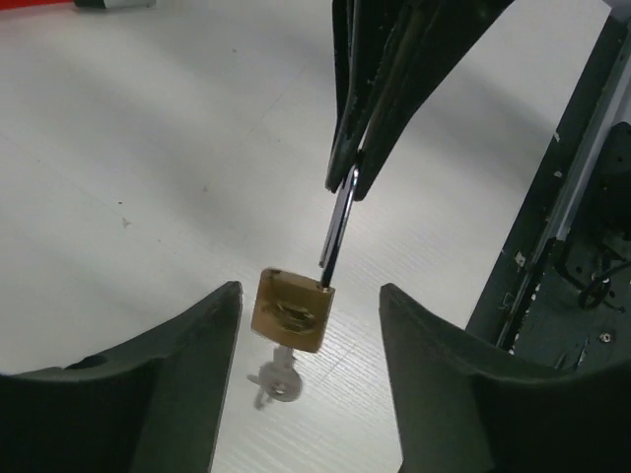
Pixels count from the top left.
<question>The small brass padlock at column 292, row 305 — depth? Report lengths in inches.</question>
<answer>That's 5.8 inches.</answer>
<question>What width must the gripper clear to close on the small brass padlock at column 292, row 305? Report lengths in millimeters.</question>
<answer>29 millimeters, roughly.</answer>
